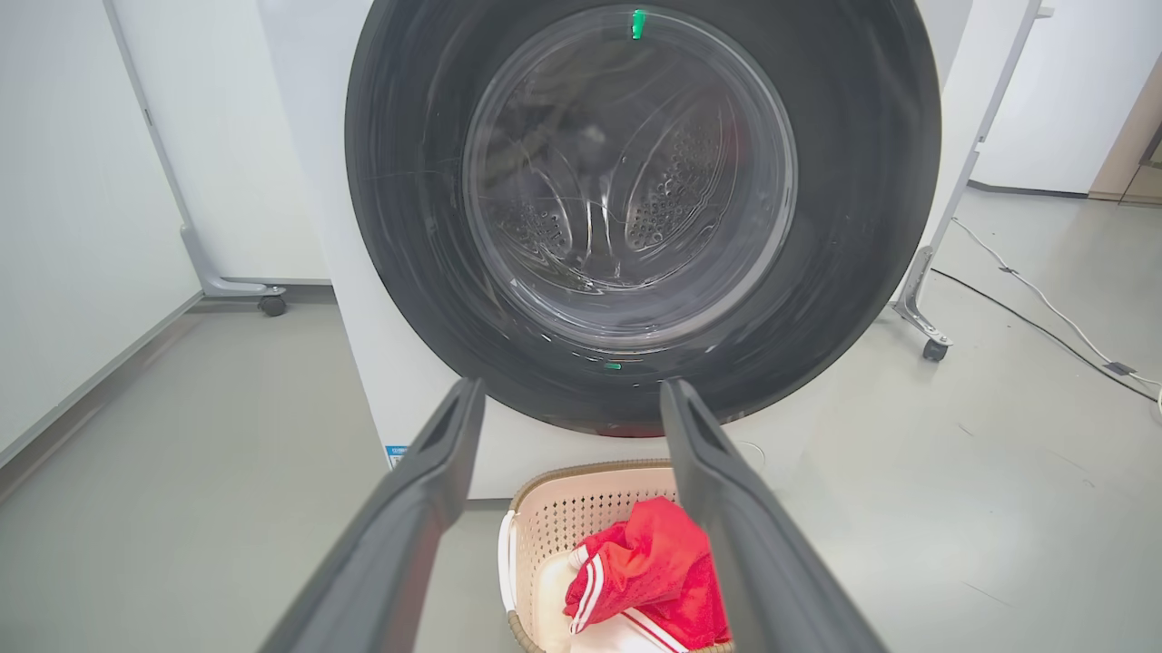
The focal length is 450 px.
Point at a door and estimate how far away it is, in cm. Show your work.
Position in the image: (408, 181)
Edges: (356, 218), (927, 218)
Span in pixels = 927 - 356 = 571 px
Physical span: about 45.9 cm
Distance from the camera = focal length * physical span / span in pixels = 450 * 45.9 / 571 = 36.2 cm
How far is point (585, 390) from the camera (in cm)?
47.7
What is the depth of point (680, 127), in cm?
40.8
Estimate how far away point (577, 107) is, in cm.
40.1
